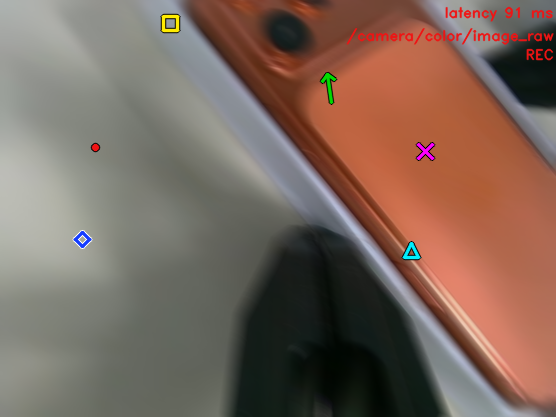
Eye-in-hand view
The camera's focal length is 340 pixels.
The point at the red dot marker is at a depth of 9 cm.
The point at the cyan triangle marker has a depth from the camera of 9 cm.
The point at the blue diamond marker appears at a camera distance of 8 cm.
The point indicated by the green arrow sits 9 cm from the camera.
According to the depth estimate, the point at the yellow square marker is 9 cm from the camera.
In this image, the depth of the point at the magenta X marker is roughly 10 cm.
